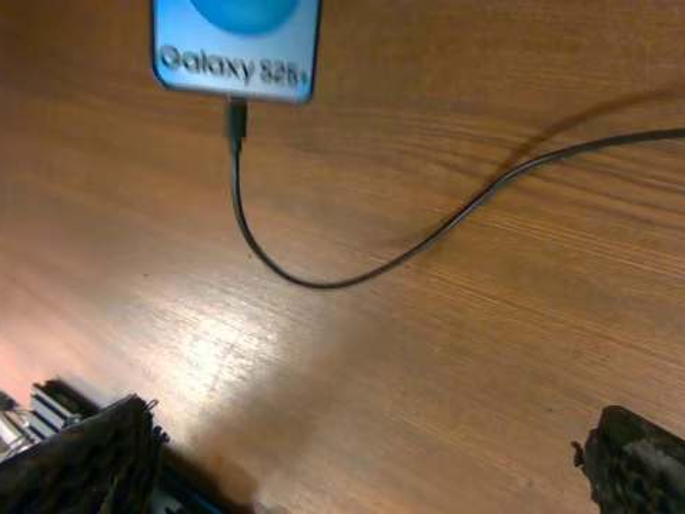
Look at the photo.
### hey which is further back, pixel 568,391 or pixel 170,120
Pixel 170,120

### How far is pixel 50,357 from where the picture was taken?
56.5 cm

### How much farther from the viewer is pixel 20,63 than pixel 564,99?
32.9 cm

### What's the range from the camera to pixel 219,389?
41.8 cm

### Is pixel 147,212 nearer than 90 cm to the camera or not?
Yep

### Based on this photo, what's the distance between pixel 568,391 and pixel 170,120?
40.8 cm

